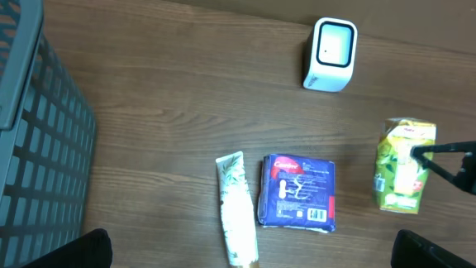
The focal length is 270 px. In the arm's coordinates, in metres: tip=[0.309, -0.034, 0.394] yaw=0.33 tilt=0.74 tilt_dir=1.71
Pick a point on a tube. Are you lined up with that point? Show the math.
Tube: at (235, 198)
Going straight down, the gripper lands at: (209, 227)
Offset right in the picture ~ 0.041 m
Offset up in the picture ~ 0.047 m
Picture right, in the arm's axes = (cos(yaw), sin(yaw)) = (cos(0.33), sin(0.33)) = (0.946, 0.324)
Picture up, in the arm's axes = (-sin(yaw), cos(yaw)) = (-0.324, 0.946)
Move = offset right * picture right + offset up * picture up = 0.041 * (0.946, 0.324) + 0.047 * (-0.324, 0.946) = (0.024, 0.058) m
Goal = tip + move = (0.309, -0.034) + (0.024, 0.058) = (0.333, 0.024) m
Distance to move = sqrt(0.024**2 + 0.058**2) = 0.063 m
Lined up (within 0.02 m)? 0.063 >= 0.02, so no
